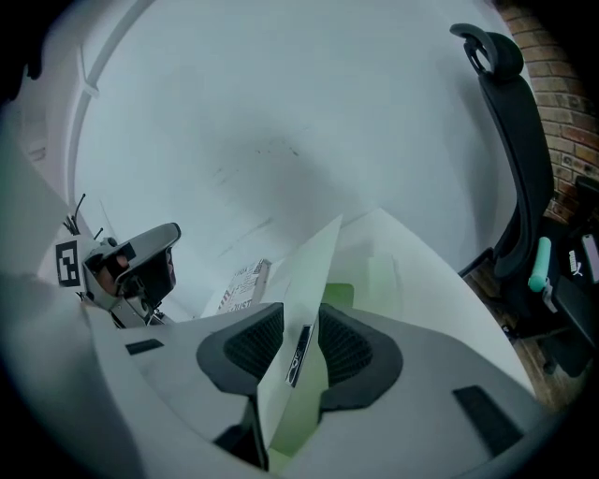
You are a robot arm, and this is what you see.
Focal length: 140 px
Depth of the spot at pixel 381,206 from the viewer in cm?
39.0

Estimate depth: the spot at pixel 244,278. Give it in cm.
47.1

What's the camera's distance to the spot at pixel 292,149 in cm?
32.6

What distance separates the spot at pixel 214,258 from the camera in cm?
49.0

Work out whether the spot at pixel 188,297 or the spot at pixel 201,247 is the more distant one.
spot at pixel 188,297

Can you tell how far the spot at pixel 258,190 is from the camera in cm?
37.6

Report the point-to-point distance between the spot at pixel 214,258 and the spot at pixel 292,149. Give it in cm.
46.3

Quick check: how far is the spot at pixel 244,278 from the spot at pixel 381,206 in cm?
50.9

